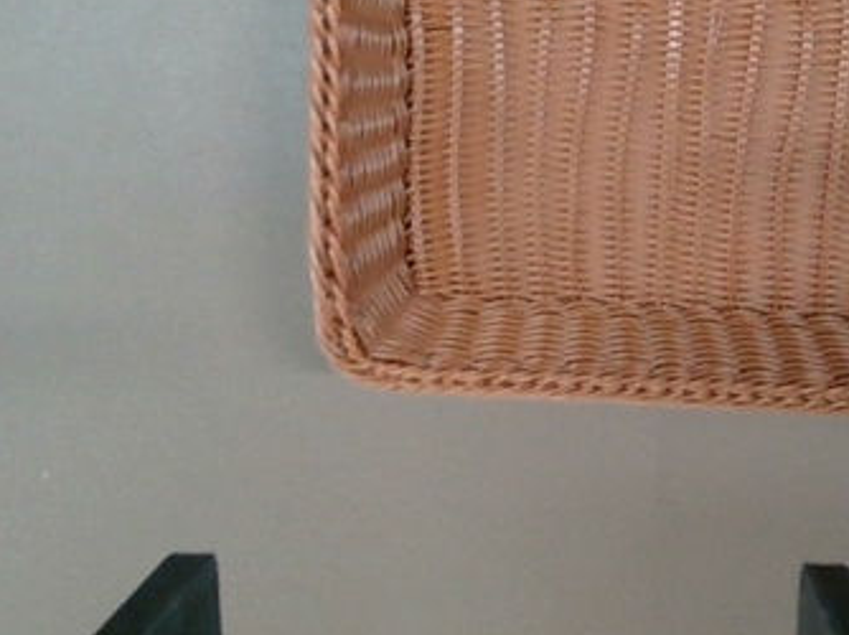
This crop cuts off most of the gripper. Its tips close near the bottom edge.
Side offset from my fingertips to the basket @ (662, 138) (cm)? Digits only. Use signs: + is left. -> -5.7
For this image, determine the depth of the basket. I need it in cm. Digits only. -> 51.9
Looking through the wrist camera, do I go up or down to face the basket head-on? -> up
